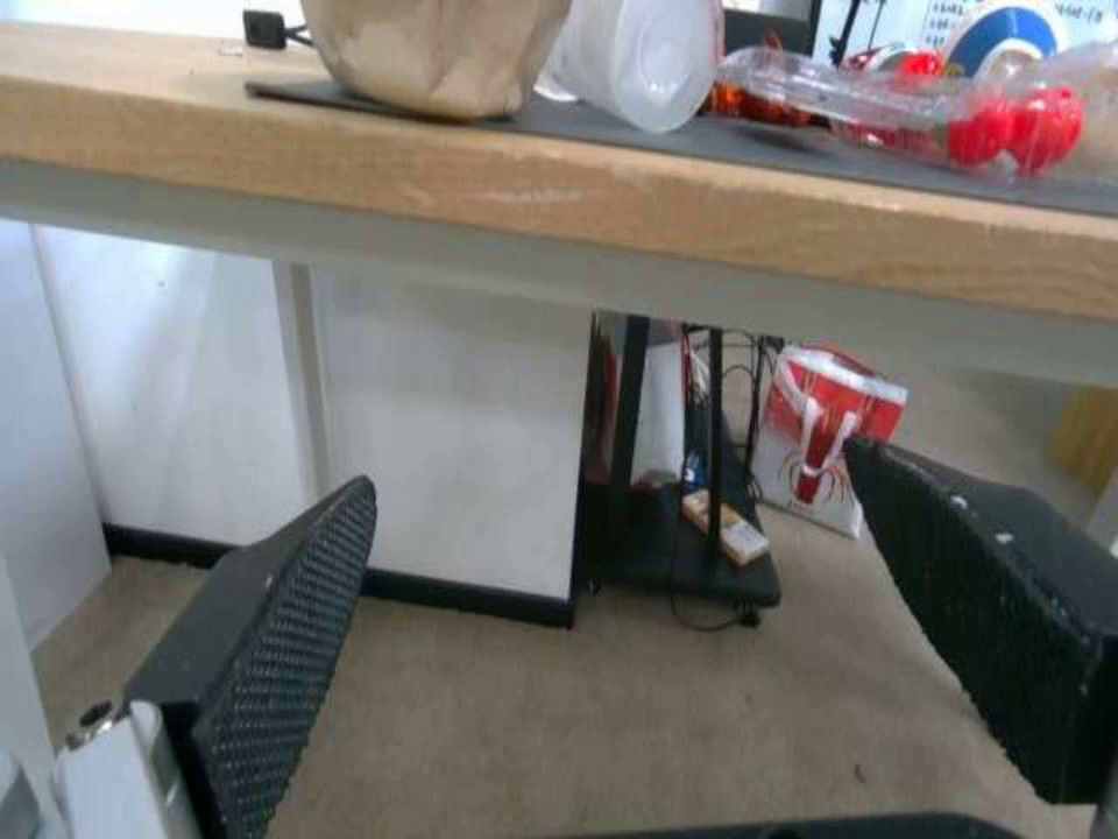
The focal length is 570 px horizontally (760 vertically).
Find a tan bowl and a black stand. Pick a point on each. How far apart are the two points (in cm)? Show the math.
Tan bowl: pixel (464, 60), depth ≈ 18.7 cm
Black stand: pixel (635, 540), depth ≈ 115.3 cm
Difference across the image ≈ 31.4 cm
Depth difference = 115.3 − 18.7 = 96.6 cm
Straight-line distance = √(difference across the image² + depth difference²) = √(31.4² + 96.6²) = 101.6 cm
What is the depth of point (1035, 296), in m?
0.176
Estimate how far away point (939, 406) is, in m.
2.082
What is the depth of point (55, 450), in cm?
90.6
